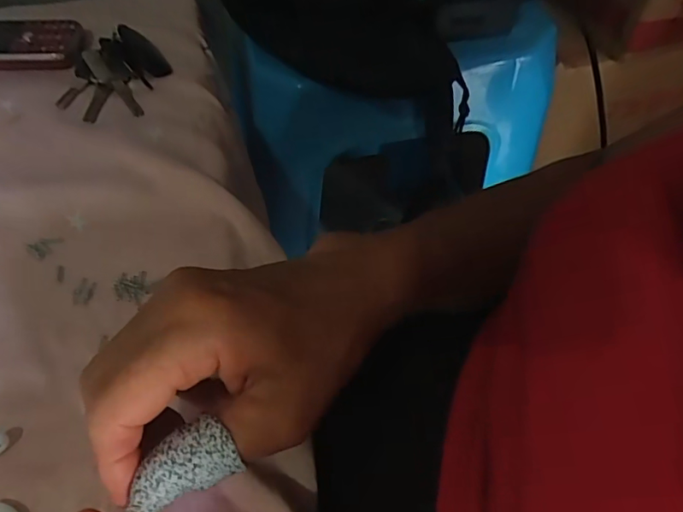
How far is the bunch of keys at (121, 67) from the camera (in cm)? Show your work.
Edge pixels: (144, 35), (85, 122)
Physical span ~ 8.2 cm
Span in pixels = sqrt((144 - 85)**2 + (122 - 35)**2) = 105 px
Focal length ~ 520 px
Distance = focal length * physical span / span in pixels = 520 * 8.2 / 105 = 40.6 cm
